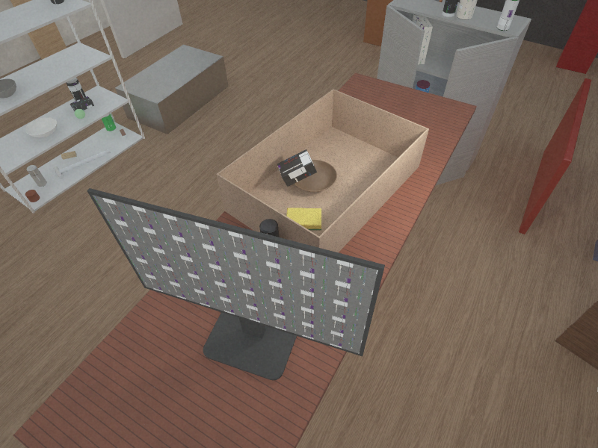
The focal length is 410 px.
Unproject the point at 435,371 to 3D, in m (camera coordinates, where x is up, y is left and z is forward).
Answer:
(-0.614, -0.567, 1.691)

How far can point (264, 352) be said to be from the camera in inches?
40.98

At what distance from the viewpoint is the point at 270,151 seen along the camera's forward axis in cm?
140.3

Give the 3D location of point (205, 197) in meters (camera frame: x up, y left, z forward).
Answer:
(0.155, 0.543, 2.374)

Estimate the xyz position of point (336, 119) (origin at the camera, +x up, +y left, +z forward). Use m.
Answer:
(0.415, -0.150, 1.618)

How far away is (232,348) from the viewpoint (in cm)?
105.1

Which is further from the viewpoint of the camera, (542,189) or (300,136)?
(542,189)

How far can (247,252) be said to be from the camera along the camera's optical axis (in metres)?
0.749

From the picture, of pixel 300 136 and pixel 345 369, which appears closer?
pixel 300 136

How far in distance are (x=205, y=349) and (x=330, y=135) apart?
0.958 m

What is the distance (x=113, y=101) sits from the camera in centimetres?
252.0

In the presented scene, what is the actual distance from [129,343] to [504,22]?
1.965 metres

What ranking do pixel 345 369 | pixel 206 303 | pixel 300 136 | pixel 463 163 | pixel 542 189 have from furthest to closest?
pixel 463 163 > pixel 542 189 > pixel 345 369 > pixel 300 136 > pixel 206 303

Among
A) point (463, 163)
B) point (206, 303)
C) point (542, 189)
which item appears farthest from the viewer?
point (463, 163)

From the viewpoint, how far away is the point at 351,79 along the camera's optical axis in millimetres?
1895

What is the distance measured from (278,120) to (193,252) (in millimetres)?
2171

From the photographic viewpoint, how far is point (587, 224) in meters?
2.181

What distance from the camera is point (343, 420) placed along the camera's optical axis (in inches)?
62.11

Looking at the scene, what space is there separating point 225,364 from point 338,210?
611 mm

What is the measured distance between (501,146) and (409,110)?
121.1cm

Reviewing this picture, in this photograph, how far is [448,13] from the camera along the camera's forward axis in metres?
1.929

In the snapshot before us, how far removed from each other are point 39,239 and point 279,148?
5.149 feet

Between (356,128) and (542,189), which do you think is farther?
(542,189)
